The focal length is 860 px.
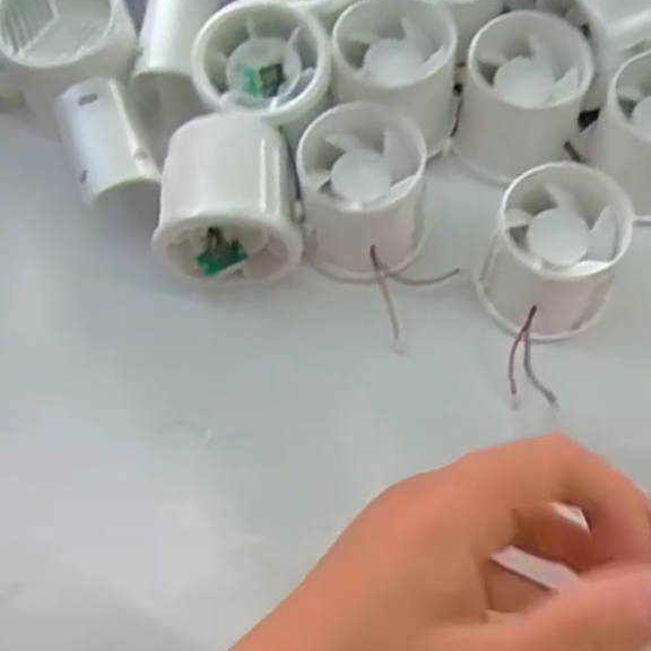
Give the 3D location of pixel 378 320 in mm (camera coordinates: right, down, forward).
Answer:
(22, -2, 364)

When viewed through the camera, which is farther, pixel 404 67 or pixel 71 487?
pixel 404 67

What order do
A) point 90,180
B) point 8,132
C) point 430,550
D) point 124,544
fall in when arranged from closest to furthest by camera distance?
point 430,550 < point 124,544 < point 90,180 < point 8,132

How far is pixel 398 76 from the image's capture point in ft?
1.187

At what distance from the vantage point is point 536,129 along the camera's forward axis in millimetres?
362

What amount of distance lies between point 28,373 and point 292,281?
0.366 ft

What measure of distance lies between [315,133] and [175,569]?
7.11 inches

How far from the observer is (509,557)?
287mm

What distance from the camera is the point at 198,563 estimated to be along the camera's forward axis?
32.8 centimetres

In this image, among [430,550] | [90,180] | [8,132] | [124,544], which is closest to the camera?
[430,550]

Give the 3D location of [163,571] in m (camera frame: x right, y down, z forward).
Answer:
(-0.061, 0.092, 0.325)

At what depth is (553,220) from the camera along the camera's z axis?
0.339 meters

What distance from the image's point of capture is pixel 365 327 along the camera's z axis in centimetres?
36.4

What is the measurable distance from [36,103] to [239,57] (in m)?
0.095

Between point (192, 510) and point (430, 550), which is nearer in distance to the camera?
point (430, 550)

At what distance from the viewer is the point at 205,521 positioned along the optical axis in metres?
0.334

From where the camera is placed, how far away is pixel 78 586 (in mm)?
319

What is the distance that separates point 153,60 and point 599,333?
0.736ft

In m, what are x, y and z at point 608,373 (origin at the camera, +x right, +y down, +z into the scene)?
(0.116, 0.020, 0.347)

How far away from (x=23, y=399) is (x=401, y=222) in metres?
0.163

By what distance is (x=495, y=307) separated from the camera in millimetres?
362

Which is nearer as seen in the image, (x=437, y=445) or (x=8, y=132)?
(x=437, y=445)

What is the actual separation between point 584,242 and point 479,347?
6.0 centimetres
